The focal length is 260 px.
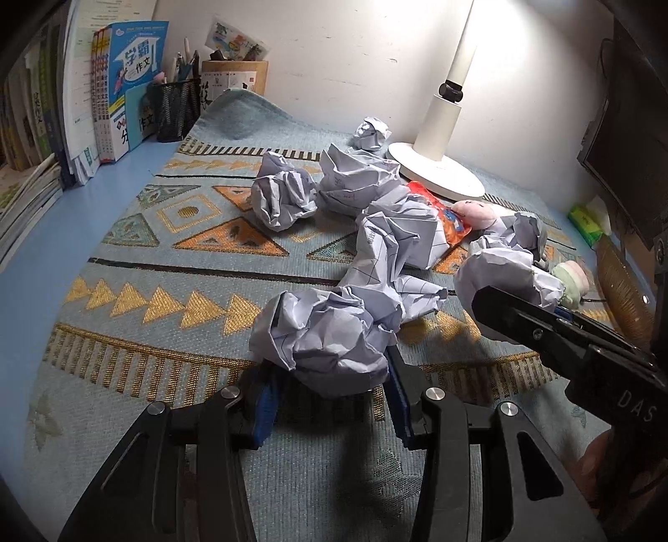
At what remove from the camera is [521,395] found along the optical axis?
12.6 cm

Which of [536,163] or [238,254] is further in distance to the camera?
[536,163]

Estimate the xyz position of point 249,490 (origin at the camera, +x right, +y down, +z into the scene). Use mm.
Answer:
(-35, 90, 77)

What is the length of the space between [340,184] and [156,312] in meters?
0.15

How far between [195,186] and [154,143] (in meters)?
0.18

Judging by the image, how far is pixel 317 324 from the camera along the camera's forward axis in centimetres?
9.0

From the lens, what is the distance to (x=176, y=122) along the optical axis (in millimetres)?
268

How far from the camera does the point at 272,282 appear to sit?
15.3cm

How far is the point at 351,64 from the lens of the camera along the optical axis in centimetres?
28.0

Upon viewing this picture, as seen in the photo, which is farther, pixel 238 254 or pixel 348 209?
pixel 348 209

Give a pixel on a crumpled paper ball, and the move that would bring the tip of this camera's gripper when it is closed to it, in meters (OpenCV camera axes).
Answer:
(326, 338), offset (-0.002, -0.014, -0.043)

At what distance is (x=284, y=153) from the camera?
0.28 metres

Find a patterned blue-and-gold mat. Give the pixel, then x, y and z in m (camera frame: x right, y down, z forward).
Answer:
(138, 292), at (-0.120, 0.008, 0.127)

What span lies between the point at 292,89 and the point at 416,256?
0.32 meters

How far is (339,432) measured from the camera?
0.10 m

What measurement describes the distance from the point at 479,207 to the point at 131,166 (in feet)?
1.30

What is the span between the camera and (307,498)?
79 mm

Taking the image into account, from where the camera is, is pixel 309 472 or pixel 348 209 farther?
pixel 348 209

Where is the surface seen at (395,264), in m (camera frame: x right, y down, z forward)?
(0.038, -0.008, 0.149)
